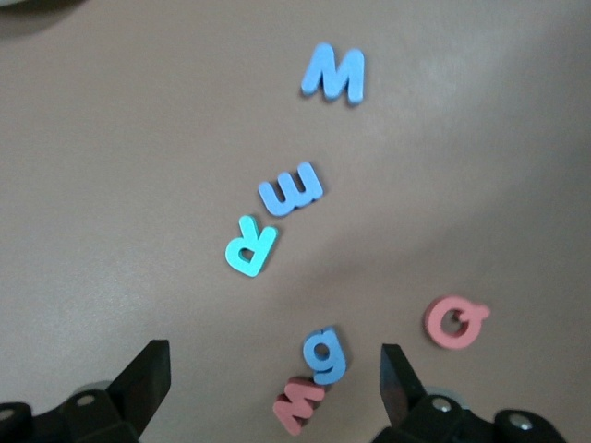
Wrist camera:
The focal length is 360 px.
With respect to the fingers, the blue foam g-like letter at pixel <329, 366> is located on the right.
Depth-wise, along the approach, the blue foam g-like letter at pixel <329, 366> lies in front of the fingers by 60 millimeters.
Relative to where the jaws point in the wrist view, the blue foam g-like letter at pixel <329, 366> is 33 millimeters down.
